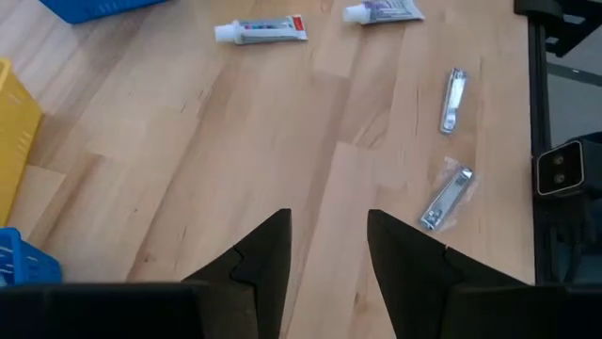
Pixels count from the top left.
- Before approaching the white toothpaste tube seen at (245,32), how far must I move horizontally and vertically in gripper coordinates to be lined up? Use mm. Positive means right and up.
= -73, 85
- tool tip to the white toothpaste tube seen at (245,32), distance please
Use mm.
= 284
